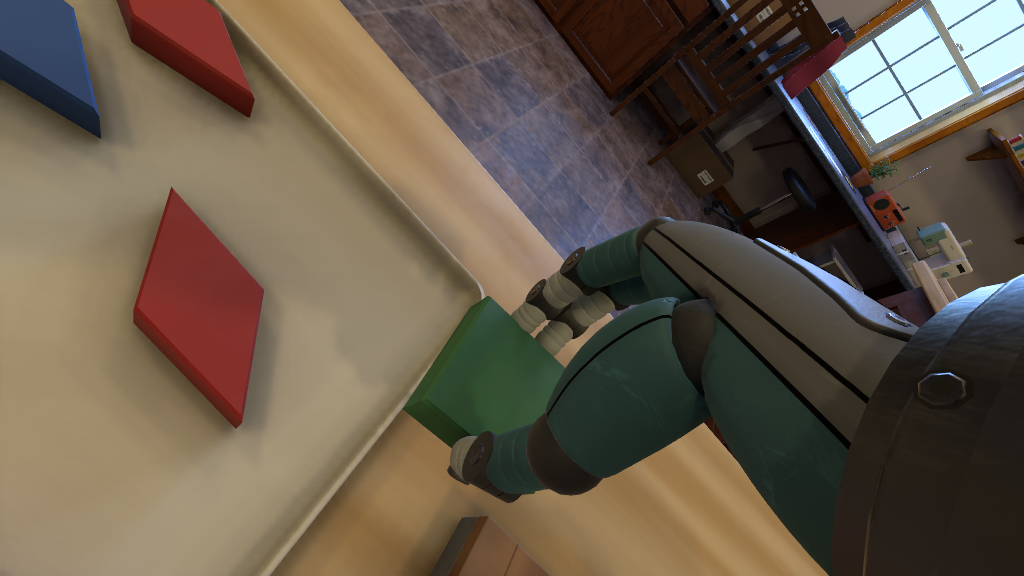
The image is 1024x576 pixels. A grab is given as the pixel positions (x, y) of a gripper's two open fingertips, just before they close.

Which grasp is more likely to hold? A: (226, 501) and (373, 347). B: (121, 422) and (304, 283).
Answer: B

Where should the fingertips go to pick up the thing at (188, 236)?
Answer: [[109, 358], [270, 275]]

